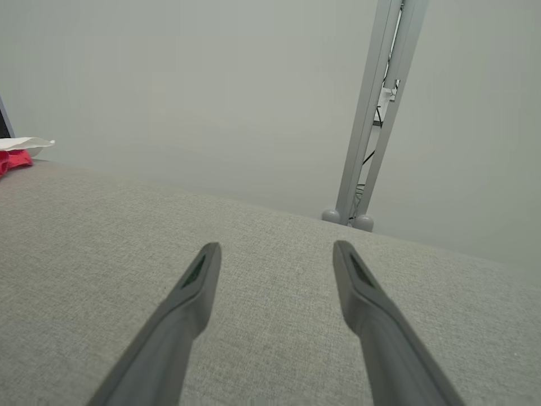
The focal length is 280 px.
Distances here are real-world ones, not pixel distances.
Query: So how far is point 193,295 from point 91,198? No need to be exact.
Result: 12 inches
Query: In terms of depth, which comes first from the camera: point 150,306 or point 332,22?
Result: point 150,306
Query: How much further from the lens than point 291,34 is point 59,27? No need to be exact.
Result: 5 inches
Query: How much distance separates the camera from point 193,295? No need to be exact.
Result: 3 inches
